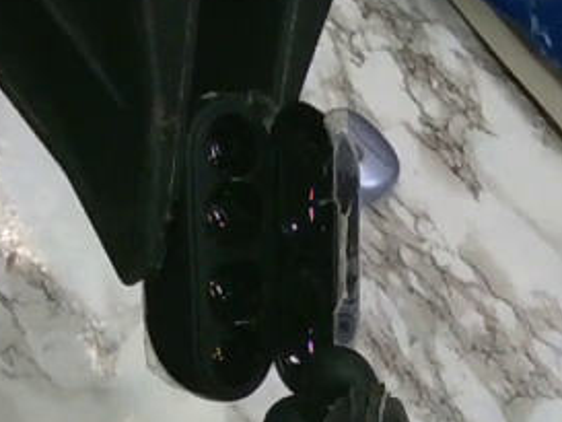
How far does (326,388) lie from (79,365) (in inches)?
12.29

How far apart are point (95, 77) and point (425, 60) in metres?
0.437

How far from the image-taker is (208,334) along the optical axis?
0.177 m

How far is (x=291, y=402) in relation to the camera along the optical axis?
154 millimetres

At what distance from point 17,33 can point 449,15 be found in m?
0.473

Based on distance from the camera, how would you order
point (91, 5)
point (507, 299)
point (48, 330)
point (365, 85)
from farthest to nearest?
1. point (365, 85)
2. point (507, 299)
3. point (48, 330)
4. point (91, 5)

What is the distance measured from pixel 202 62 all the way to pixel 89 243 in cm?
28.1

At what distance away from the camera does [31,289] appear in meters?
0.446

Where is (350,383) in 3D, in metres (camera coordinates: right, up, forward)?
(0.013, -0.032, 0.146)

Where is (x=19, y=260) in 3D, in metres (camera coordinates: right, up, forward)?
(-0.136, -0.027, 0.451)

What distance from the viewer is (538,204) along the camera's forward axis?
0.561 m

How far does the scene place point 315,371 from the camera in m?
0.151

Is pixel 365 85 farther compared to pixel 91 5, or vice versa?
pixel 365 85

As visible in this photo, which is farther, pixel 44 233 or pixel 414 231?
pixel 414 231

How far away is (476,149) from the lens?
56.6cm

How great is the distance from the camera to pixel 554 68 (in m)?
0.566

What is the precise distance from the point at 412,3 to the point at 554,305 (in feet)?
0.804

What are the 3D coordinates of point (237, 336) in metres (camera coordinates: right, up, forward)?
(-0.009, -0.028, 0.181)

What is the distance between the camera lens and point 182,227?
176mm

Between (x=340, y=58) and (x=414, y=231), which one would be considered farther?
(x=340, y=58)

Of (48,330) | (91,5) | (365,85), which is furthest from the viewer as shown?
(365,85)

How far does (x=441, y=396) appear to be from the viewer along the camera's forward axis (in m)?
0.481

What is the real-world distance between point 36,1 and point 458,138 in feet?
1.377
